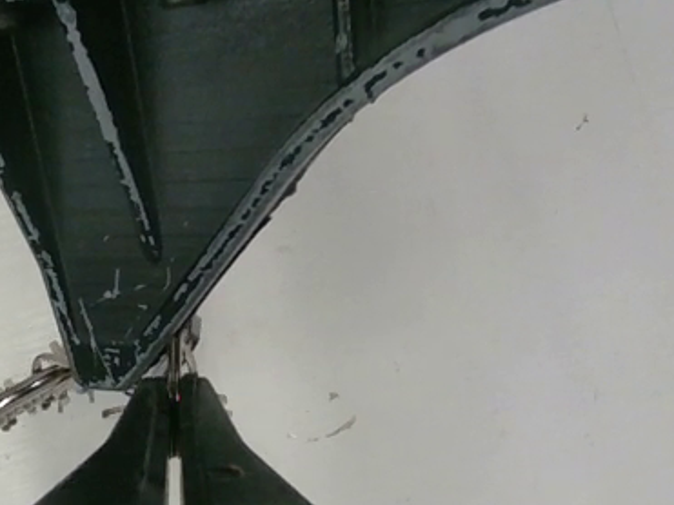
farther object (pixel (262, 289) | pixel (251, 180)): pixel (262, 289)
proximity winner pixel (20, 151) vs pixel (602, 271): pixel (20, 151)
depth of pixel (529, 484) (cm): 41.6
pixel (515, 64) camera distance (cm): 45.9
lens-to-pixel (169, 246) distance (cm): 13.7
